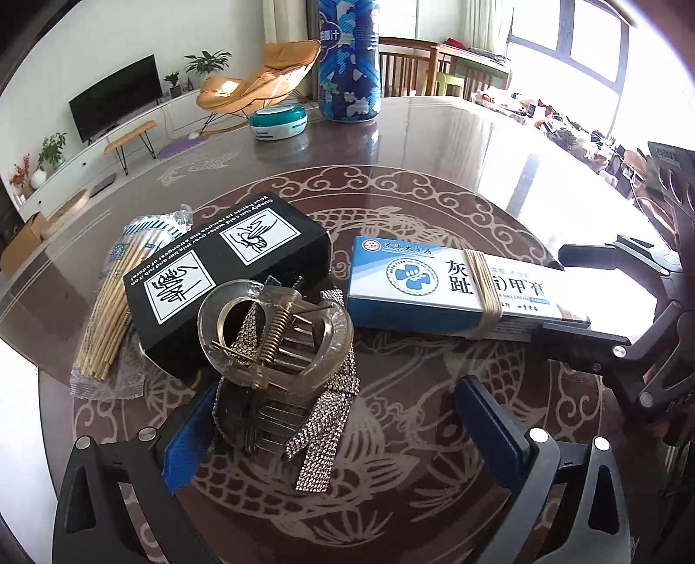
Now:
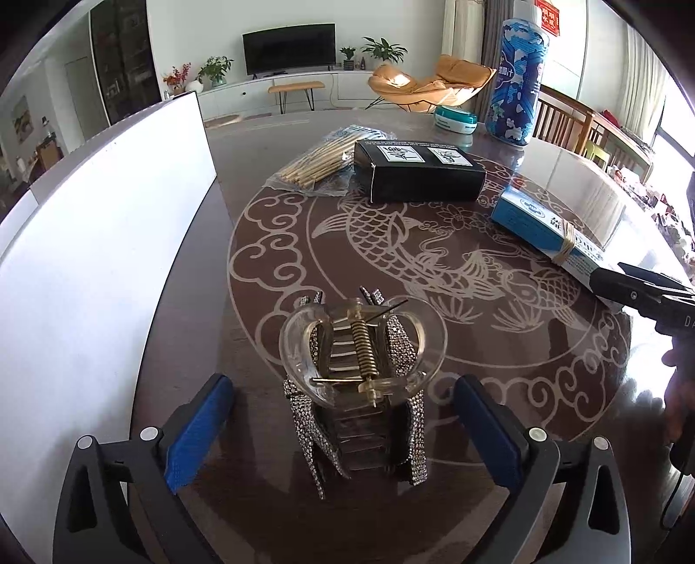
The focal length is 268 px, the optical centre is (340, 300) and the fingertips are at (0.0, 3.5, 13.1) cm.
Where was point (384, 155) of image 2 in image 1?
[152, 308]
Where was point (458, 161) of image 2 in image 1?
[273, 238]
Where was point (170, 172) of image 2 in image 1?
out of view
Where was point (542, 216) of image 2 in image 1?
[434, 284]
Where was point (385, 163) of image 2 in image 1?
[156, 333]
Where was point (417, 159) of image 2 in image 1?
[201, 286]
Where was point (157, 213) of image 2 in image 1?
out of view
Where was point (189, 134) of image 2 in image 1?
out of view
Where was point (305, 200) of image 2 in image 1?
[114, 405]
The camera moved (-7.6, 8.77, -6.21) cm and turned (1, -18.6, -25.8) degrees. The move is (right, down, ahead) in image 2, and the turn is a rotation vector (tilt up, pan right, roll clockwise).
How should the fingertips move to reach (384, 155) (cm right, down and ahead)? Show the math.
Match in image 1: (152, 308)
Lens distortion: too large to triangulate
Estimated depth ≈ 18.0 cm
Right of the camera ≈ 3.3 cm
Down from the camera ≈ -11.1 cm
From the fingertips = (right, down, depth) − fingertips = (3.3, -11.1, 18.0) − (0.0, 3.5, 13.1) = (3.3, -14.6, 4.9) cm
Would the fingertips close on that exact spot? no
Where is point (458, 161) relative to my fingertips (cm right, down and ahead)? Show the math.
Match in image 1: (273, 238)
Lens distortion: too large to triangulate
Estimated depth ≈ 18.7 cm
Right of the camera ≈ 10.0 cm
Down from the camera ≈ -11.8 cm
From the fingertips = (right, down, depth) − fingertips = (10.0, -11.8, 18.7) − (0.0, 3.5, 13.1) = (10.0, -15.3, 5.6) cm
Would the fingertips close on that exact spot? no
